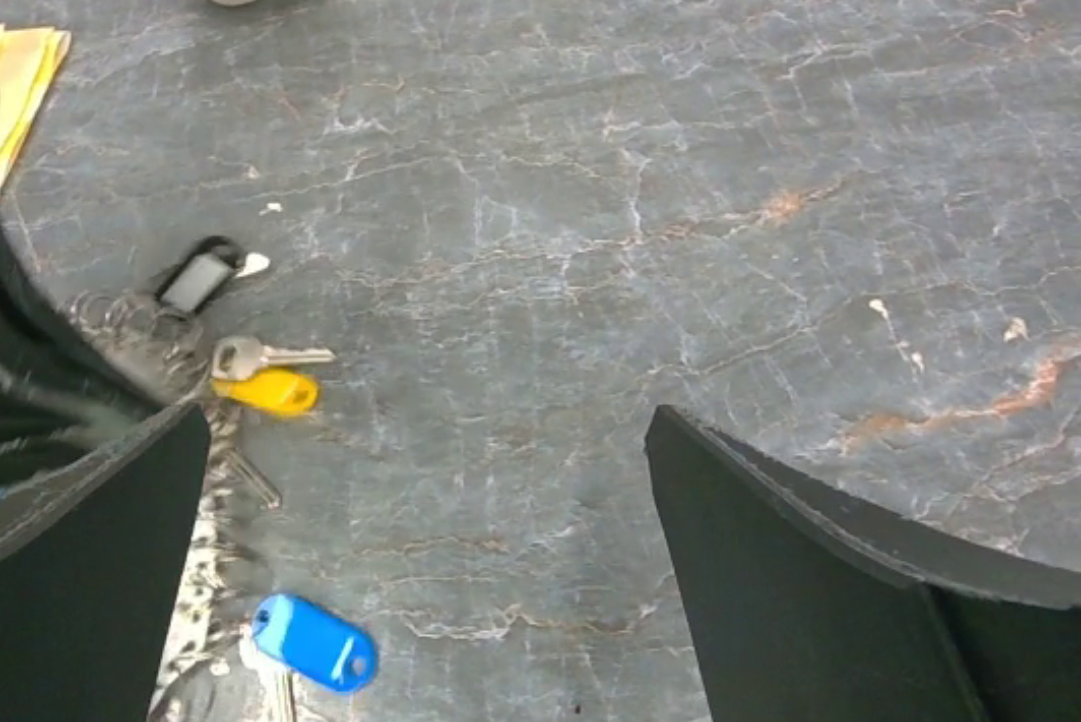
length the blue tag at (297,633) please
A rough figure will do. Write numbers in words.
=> five centimetres
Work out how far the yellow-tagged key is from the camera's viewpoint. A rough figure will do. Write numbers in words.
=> thirty-three centimetres
